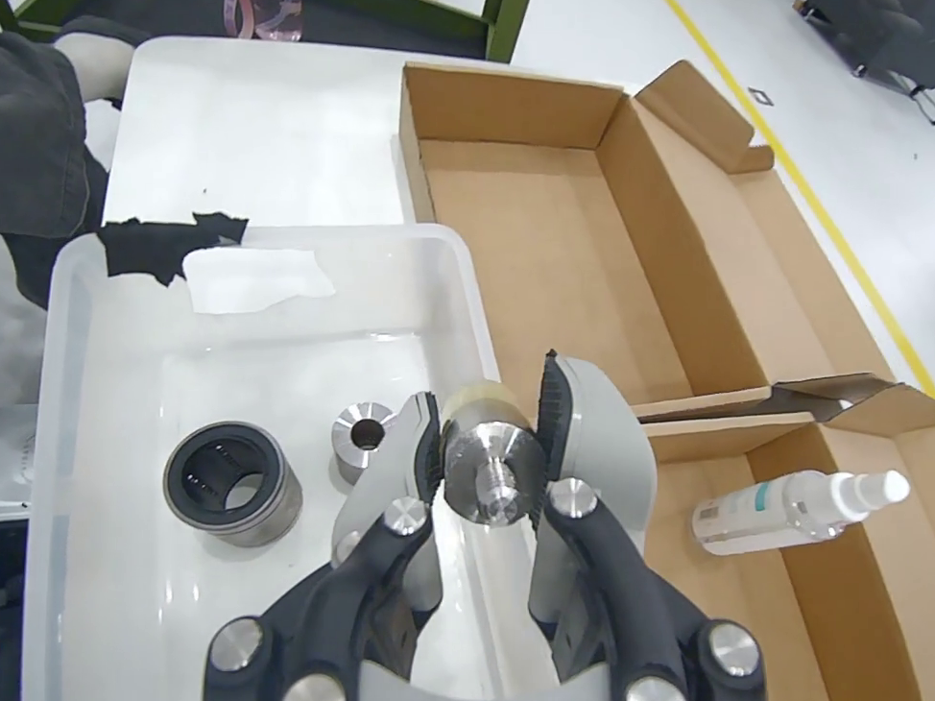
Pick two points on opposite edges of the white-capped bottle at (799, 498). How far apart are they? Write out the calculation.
Real span ~ 4.0 cm
Edge pixels: (795, 473), (806, 543)
Apparent span = sqrt((806 - 795)**2 + (543 - 473)**2) = 71 px
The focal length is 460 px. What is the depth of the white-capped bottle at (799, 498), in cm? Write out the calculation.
Distance from the camera = focal length * real span / apparent span = 460 * 4.0 / 71 = 25.9 cm
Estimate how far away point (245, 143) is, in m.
0.380
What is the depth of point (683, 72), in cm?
42.6
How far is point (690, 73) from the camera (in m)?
0.430
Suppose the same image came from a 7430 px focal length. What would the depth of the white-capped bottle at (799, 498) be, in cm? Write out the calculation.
Distance from the camera = focal length * real span / apparent span = 7430 * 4.0 / 71 = 418.6 cm
